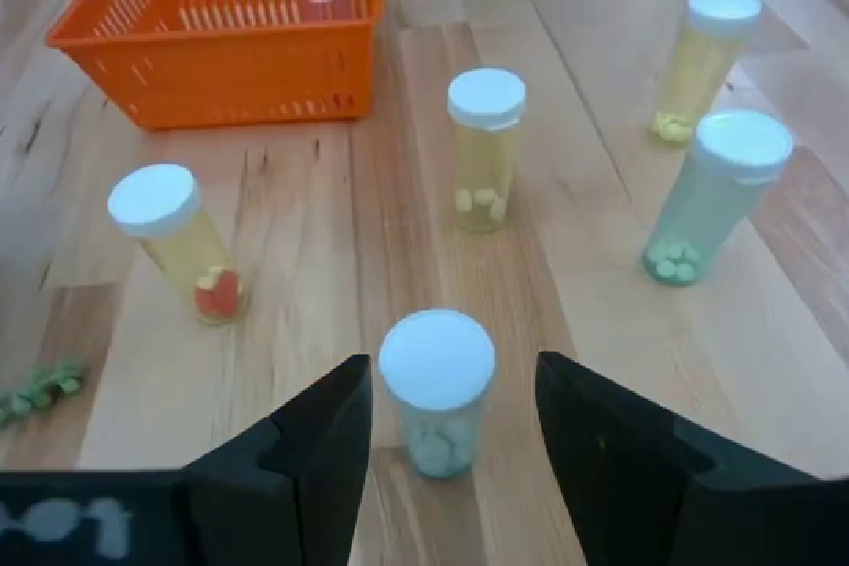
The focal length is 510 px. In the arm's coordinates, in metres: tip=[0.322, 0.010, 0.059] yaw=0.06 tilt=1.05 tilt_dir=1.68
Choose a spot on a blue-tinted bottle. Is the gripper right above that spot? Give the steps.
Blue-tinted bottle: pixel (437, 390)
Where the gripper would land: (459, 379)
Error right in the image ~ -0.005 m
Error up in the image ~ -0.003 m
Image right, in the arm's axes = (cos(yaw), sin(yaw)) = (cos(0.06), sin(0.06)) = (0.998, 0.060)
Image up, in the arm's axes = (-sin(yaw), cos(yaw)) = (-0.060, 0.998)
Move = error right * image right + error up * image up = -0.005 * (0.998, 0.060) + (-0.003) * (-0.060, 0.998) = (-0.005, -0.003) m
New position = tip + move = (0.322, 0.010) + (-0.005, -0.003) = (0.317, 0.007) m
Distance to move = sqrt((-0.005)**2 + (-0.003)**2) = 0.006 m
Lined up (within 0.02 m)? 0.006 < 0.02, so yes
